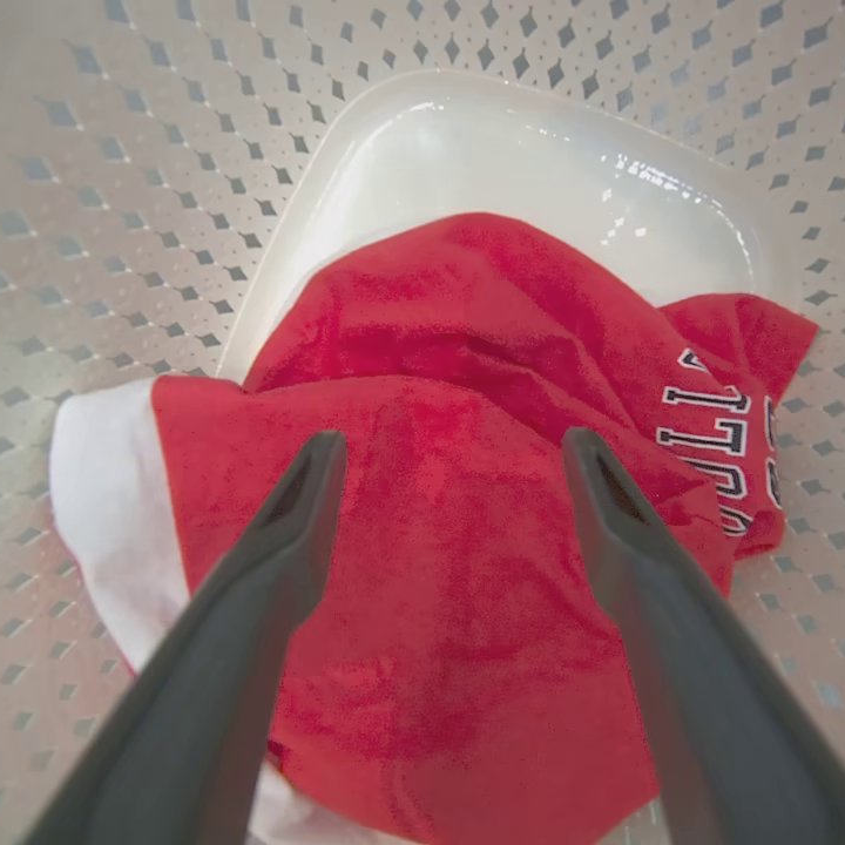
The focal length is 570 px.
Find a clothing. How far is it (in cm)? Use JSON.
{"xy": [464, 342], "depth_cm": 18.2}
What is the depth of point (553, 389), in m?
0.179
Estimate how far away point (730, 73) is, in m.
0.163
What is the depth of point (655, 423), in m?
0.180
